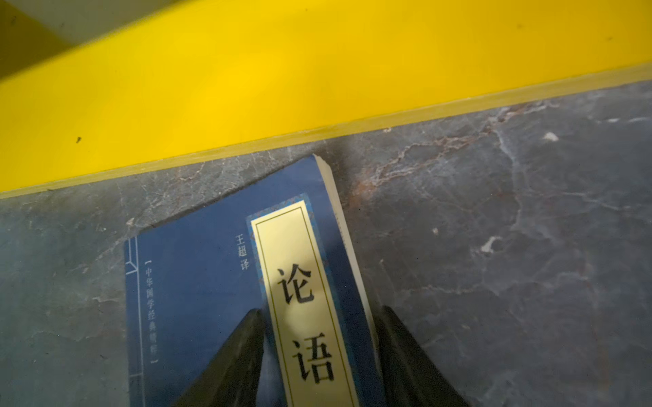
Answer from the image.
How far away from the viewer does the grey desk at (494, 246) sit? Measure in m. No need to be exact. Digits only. 0.09
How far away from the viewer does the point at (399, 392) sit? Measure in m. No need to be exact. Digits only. 0.07
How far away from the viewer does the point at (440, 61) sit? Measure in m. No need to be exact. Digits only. 0.10
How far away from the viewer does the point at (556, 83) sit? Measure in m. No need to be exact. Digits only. 0.08
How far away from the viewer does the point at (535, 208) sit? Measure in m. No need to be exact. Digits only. 0.09
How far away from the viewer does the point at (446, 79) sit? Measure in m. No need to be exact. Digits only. 0.09
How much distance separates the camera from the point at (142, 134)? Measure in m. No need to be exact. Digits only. 0.14
